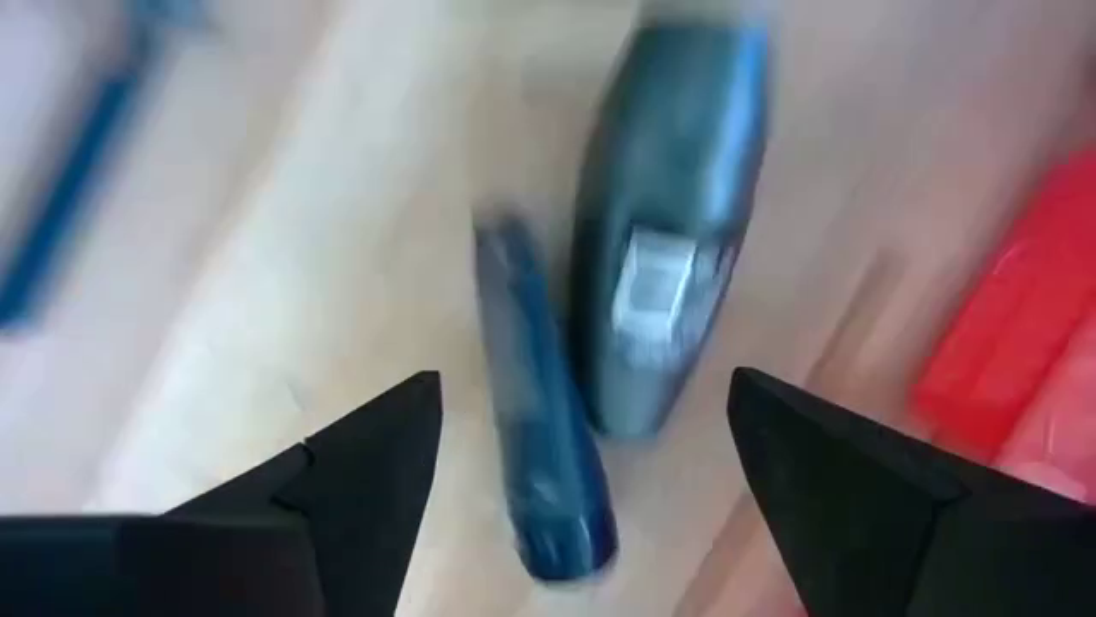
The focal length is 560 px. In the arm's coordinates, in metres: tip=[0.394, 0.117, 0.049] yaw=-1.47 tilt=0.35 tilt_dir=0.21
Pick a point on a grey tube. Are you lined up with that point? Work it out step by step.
Grey tube: pixel (670, 257)
Where the gripper would land: (590, 376)
Error right in the picture ≈ 0.018 m
Error up in the picture ≈ 0.030 m
Picture right, in the arm's axes = (cos(yaw), sin(yaw)) = (cos(-1.47), sin(-1.47)) = (0.101, -0.995)
Picture up, in the arm's axes = (-sin(yaw), cos(yaw)) = (0.995, 0.101)
Move = error right · picture right + error up · picture up = 0.018 · (0.101, -0.995) + 0.030 · (0.995, 0.101) = (0.032, -0.015) m
New position = tip + move = (0.394, 0.117) + (0.032, -0.015) = (0.426, 0.102) m
Distance to move = √(0.032² + (-0.015)²) = 0.035 m
Lined up (within 0.02 m)? 0.035 ≥ 0.02, so no
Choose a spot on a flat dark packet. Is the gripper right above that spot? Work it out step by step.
Flat dark packet: pixel (542, 429)
Where the gripper would land: (590, 376)
Error right in the picture ≈ -0.012 m
Error up in the picture ≈ -0.012 m
Picture right, in the arm's axes = (cos(yaw), sin(yaw)) = (cos(-1.47), sin(-1.47)) = (0.101, -0.995)
Picture up, in the arm's axes = (-sin(yaw), cos(yaw)) = (0.995, 0.101)
Move = error right · picture right + error up · picture up = -0.012 · (0.101, -0.995) + (-0.012) · (0.995, 0.101) = (-0.013, 0.011) m
New position = tip + move = (0.394, 0.117) + (-0.013, 0.011) = (0.381, 0.128) m
Distance to move = √((-0.013)² + 0.011²) = 0.017 m
Lined up (within 0.02 m)? 0.017 < 0.02, so yes
